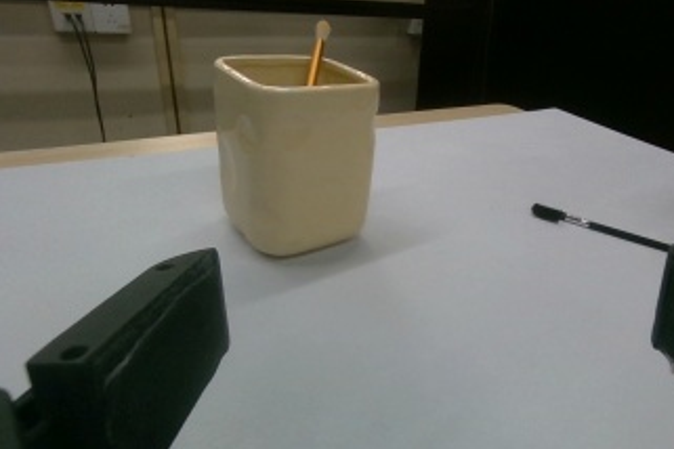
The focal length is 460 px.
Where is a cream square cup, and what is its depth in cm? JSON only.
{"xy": [295, 129], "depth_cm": 24.6}
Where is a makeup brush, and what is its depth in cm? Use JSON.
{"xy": [322, 30], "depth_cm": 31.2}
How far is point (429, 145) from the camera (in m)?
0.510
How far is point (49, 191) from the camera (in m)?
0.333
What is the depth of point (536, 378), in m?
0.233
